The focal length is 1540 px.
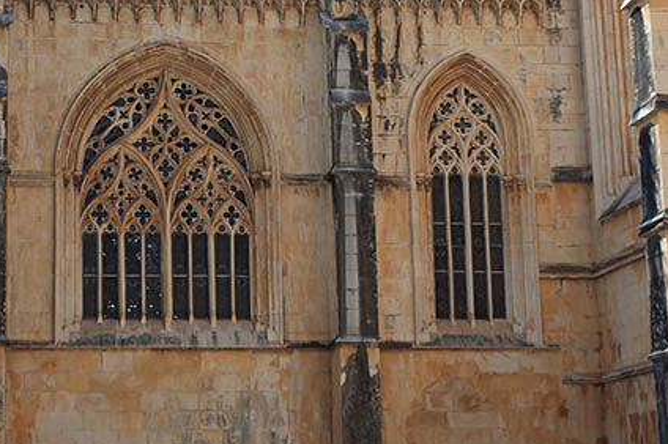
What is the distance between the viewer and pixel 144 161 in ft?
79.8

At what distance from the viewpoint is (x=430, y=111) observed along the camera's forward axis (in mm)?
25200

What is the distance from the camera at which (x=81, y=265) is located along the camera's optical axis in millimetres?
23759

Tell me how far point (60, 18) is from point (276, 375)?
6.54 m

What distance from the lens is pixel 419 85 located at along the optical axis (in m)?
24.9

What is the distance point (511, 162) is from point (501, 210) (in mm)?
799

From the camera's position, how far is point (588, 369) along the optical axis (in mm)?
24832

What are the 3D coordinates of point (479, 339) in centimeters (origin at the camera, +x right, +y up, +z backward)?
(224, -181, -2458)

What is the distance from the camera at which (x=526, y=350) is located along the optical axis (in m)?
24.6

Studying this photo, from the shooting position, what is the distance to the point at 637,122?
22.4m

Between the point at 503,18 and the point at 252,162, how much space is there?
4805mm

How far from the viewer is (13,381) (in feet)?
75.2

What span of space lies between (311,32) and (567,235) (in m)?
5.22

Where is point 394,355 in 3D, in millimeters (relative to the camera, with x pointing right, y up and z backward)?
(913, -2039, -24157)

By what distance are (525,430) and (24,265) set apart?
319 inches

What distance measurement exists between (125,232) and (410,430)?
5331mm

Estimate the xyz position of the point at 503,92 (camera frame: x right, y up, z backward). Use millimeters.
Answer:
(2735, 2122, -25474)

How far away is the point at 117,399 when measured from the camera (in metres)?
23.3
